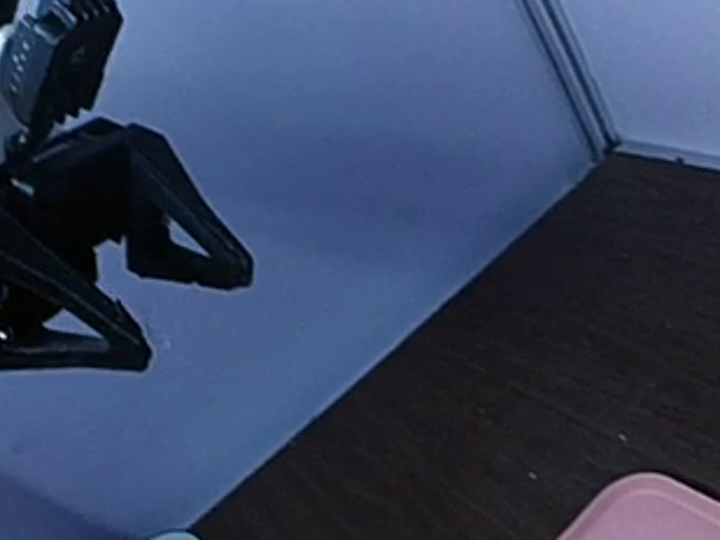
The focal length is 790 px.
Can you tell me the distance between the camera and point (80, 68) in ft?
0.90

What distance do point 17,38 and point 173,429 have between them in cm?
53.0

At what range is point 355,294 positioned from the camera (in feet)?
2.57

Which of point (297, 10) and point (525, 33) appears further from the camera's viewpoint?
point (525, 33)

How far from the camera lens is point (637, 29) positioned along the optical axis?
0.71 m

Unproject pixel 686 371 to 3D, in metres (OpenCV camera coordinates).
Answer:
(0.234, 0.074, 0.534)

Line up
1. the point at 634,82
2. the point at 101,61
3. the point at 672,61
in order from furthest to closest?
the point at 634,82, the point at 672,61, the point at 101,61

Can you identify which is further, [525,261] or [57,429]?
[525,261]

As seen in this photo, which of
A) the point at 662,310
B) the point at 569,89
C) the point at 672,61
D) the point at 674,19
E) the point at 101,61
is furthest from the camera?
the point at 569,89

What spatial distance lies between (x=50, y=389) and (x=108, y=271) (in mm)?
121

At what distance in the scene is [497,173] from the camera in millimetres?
826

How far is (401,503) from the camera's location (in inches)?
23.00

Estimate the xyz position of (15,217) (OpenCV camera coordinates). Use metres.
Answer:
(-0.134, -0.020, 0.288)

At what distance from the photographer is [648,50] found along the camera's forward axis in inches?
28.26

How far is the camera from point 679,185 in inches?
27.86

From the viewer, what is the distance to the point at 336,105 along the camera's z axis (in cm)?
73.2

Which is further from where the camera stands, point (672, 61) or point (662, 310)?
point (672, 61)

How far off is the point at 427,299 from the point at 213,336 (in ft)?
0.75

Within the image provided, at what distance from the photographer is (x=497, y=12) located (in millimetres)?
785

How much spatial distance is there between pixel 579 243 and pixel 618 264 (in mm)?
61

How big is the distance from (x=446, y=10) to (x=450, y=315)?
0.30m

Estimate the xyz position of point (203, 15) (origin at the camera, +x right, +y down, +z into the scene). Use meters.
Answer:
(-0.138, -0.221, 0.658)

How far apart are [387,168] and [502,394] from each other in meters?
0.26
